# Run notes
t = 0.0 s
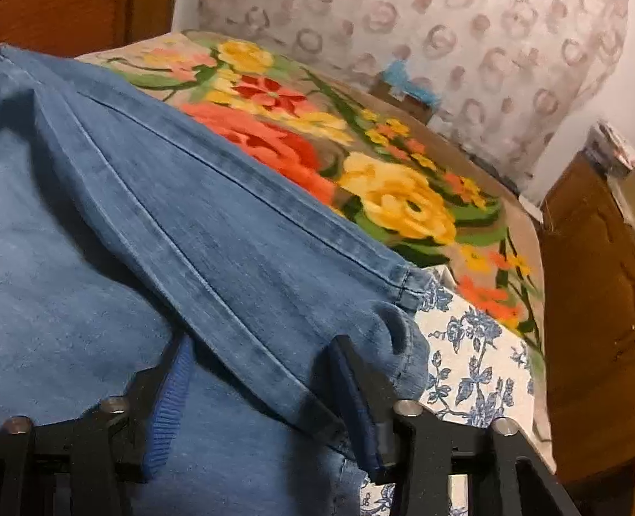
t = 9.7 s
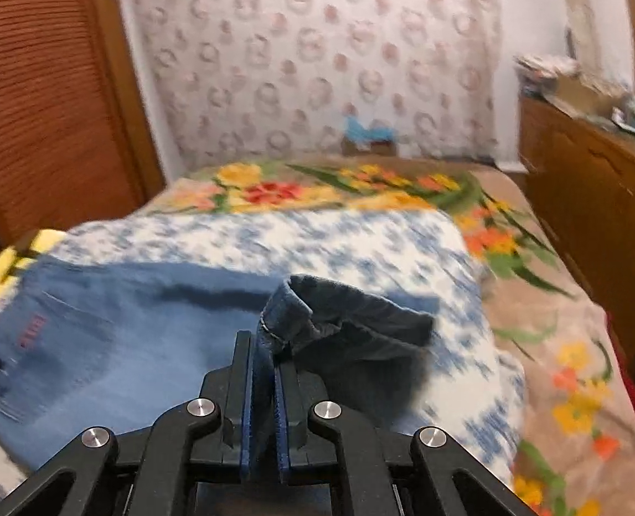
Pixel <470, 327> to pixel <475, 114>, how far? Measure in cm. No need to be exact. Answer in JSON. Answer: {"answer_cm": 194}
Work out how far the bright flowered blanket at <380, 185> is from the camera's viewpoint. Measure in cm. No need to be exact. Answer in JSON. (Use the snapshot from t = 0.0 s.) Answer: {"answer_cm": 77}
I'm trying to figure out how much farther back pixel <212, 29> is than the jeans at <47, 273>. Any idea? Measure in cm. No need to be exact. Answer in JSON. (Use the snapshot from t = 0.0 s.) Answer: {"answer_cm": 155}
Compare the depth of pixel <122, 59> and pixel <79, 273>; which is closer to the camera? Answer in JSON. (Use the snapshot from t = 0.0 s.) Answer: {"answer": "pixel <79, 273>"}
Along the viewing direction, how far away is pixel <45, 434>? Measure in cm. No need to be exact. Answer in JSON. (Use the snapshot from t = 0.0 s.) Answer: {"answer_cm": 5}
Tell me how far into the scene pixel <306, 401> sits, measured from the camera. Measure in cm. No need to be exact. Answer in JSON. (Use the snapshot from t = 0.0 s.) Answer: {"answer_cm": 11}
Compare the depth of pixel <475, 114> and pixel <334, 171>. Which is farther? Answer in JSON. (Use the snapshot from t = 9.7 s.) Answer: {"answer": "pixel <475, 114>"}
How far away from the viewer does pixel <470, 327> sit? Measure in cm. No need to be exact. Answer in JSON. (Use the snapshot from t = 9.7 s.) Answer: {"answer_cm": 29}
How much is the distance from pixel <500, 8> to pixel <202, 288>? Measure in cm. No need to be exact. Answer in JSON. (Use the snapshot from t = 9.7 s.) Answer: {"answer_cm": 222}
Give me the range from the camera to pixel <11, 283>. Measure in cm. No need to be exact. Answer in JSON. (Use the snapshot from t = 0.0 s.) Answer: {"answer_cm": 9}
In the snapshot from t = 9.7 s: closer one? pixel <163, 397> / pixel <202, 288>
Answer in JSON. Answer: {"answer": "pixel <163, 397>"}
